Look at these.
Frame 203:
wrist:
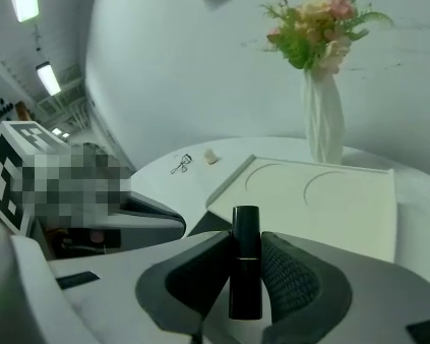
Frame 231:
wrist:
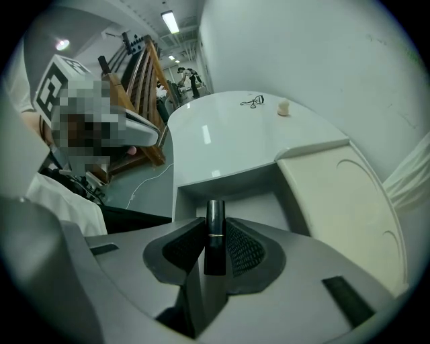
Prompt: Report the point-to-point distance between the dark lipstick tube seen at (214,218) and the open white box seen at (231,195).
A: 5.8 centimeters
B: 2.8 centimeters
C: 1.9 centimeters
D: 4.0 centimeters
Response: A

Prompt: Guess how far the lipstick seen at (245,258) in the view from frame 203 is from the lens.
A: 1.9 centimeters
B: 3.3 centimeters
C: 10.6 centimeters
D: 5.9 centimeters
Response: C

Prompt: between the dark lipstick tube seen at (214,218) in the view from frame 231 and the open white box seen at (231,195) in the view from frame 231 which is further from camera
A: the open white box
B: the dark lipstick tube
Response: A

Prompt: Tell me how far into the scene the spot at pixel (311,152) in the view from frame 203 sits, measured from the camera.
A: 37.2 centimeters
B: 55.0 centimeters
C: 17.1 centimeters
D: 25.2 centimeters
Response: D

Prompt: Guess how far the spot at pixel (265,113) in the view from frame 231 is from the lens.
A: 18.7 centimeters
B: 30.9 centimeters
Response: B

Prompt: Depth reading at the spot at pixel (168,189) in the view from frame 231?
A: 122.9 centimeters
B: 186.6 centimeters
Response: A

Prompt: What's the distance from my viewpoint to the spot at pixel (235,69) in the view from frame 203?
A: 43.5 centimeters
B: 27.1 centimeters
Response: A

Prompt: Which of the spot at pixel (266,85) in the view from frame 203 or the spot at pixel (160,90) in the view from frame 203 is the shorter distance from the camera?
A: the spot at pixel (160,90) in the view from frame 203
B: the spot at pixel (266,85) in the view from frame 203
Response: B

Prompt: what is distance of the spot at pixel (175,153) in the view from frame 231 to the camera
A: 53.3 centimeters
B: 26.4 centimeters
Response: B

